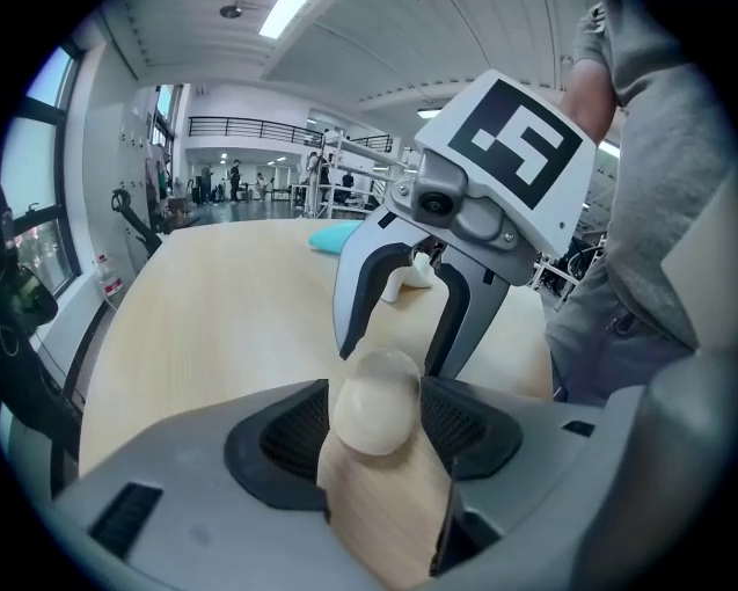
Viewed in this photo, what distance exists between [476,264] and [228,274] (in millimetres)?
379

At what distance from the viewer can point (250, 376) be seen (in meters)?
0.141

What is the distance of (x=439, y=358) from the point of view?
120 millimetres

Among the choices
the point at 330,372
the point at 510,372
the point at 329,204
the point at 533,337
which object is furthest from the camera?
the point at 329,204

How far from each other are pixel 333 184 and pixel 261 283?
127.34 inches

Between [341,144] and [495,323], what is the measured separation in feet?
11.784

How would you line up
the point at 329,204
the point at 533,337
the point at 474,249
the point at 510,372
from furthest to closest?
the point at 329,204
the point at 533,337
the point at 510,372
the point at 474,249

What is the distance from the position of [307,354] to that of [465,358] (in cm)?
15.2

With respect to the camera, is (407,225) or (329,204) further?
(329,204)

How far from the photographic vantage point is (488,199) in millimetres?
91

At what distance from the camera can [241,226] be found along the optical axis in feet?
1.825

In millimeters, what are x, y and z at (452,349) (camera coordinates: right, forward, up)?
(59, 115, -39)

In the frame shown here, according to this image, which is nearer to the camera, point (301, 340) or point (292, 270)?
point (301, 340)

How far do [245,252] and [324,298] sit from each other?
0.275m

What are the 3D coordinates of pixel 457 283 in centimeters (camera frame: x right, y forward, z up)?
(6.5, 12.2, 0.9)

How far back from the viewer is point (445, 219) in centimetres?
10.3

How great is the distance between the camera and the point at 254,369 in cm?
14.8

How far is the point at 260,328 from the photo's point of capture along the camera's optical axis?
194mm

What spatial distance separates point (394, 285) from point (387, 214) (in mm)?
169

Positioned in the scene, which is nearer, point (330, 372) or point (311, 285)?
point (330, 372)

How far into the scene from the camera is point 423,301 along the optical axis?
32.0 centimetres

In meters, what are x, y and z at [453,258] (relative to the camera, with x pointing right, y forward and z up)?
(0.057, 0.110, 0.025)

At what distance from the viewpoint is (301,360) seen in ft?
0.559
